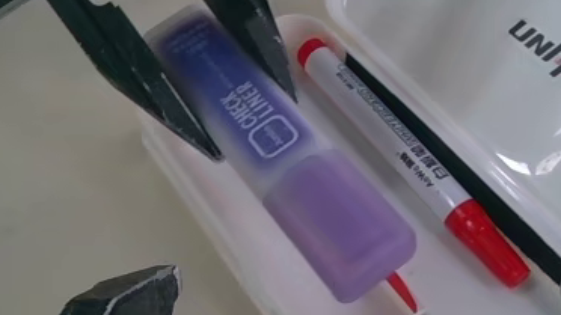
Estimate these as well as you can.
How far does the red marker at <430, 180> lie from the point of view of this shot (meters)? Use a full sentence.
From the lens, the red marker at <430, 180> is about 0.210 meters away.
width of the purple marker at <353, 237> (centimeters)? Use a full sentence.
The real width of the purple marker at <353, 237> is roughly 2.4 centimeters.
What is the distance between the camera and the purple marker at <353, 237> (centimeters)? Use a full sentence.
The estimated depth of the purple marker at <353, 237> from the camera is 14.8 centimeters.
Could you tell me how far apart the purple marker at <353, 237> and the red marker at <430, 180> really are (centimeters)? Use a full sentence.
The purple marker at <353, 237> and the red marker at <430, 180> sit about 7.1 centimeters from each other.
